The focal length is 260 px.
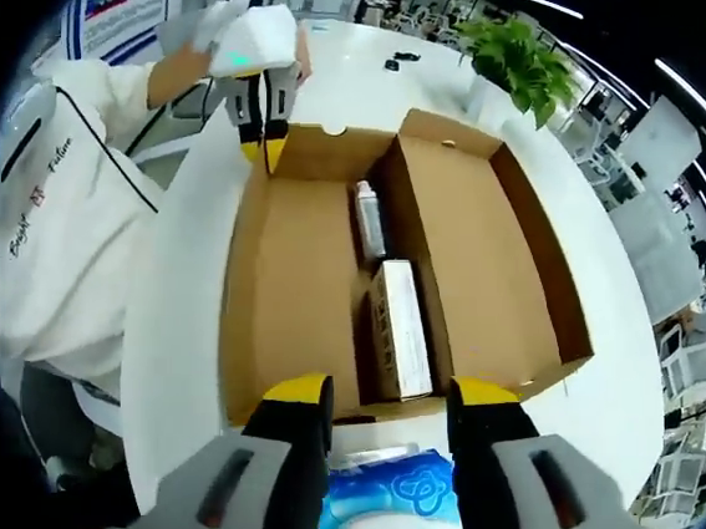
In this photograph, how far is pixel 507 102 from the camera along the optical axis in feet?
1.633

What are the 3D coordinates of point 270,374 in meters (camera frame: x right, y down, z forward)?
(-0.078, 0.101, 0.220)

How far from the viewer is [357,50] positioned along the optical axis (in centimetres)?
72.5

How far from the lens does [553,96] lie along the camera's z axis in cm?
39.3

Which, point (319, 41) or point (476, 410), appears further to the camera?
point (319, 41)

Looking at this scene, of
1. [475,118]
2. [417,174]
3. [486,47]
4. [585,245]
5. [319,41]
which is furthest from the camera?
[319,41]

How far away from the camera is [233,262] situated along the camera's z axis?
175 mm

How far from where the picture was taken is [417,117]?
0.889 ft

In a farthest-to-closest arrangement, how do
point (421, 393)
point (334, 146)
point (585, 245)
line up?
1. point (585, 245)
2. point (334, 146)
3. point (421, 393)

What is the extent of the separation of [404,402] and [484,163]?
12.47 inches

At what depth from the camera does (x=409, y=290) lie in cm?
21.8

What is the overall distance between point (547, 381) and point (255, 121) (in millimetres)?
369

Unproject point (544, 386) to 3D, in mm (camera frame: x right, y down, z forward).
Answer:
(141, 94, 142)

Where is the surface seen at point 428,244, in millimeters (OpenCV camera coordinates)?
(64, -17, 214)

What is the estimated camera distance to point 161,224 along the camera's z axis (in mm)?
271

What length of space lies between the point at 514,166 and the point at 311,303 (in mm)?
306

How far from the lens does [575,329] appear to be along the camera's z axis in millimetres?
186

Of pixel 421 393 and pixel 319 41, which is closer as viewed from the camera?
pixel 421 393

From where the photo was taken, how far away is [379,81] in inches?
22.77

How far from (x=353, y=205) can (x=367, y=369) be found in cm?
20.1

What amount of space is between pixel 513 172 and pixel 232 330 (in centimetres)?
35.8

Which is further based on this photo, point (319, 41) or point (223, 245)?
point (319, 41)

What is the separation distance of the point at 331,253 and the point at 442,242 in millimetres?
127
